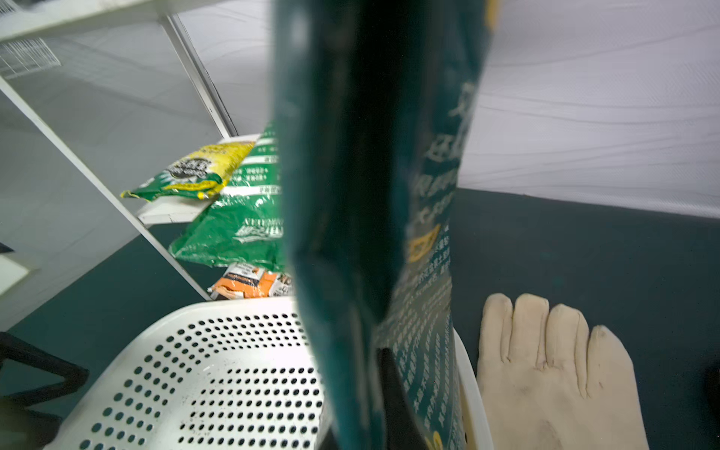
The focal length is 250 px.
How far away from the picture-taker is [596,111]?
0.377 meters

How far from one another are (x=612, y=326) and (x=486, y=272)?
0.143 meters

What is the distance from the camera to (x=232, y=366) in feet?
1.057

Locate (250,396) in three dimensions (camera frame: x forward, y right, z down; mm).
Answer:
(294, -135, 191)

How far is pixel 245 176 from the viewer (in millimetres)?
248

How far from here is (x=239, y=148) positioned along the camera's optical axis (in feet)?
1.014

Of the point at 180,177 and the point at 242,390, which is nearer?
the point at 180,177

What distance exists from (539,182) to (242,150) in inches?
19.90

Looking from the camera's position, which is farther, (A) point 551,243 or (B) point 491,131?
(B) point 491,131

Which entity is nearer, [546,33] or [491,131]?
[546,33]

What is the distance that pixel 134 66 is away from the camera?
1.923 ft

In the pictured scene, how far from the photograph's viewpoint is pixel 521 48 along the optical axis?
1.237ft

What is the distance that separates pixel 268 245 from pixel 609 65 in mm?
486

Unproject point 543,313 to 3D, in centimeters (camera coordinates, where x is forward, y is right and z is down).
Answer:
(30.1, 21.2, 10.3)

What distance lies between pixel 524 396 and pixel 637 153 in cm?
38.7

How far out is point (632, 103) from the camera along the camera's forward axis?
1.160 feet

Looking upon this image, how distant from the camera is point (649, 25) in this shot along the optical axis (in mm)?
307
